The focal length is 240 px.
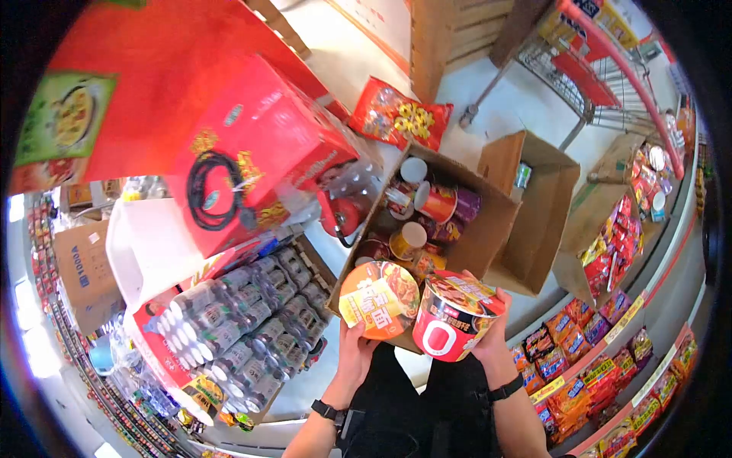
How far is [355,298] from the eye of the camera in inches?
16.44

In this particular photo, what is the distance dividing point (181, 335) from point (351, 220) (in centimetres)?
62.7

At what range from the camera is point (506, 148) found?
27.17 inches

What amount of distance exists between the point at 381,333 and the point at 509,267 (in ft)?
2.79

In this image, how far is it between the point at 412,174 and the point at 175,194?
2.487 ft

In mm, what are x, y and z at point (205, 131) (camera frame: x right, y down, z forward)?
(-317, -203, 360)

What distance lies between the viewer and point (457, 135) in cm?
128.6

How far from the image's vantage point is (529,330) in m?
0.94

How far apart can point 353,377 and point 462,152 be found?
1335 millimetres

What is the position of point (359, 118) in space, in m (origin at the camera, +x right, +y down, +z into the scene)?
(-0.016, -0.470, 0.886)

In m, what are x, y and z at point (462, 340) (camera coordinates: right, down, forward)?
(0.150, 0.162, 0.306)

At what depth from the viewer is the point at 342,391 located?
35.3 centimetres

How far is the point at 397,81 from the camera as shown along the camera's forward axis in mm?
1018

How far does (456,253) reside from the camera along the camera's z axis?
83.1 cm

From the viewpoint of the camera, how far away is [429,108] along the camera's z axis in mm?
860

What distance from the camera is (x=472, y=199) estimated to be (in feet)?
2.66
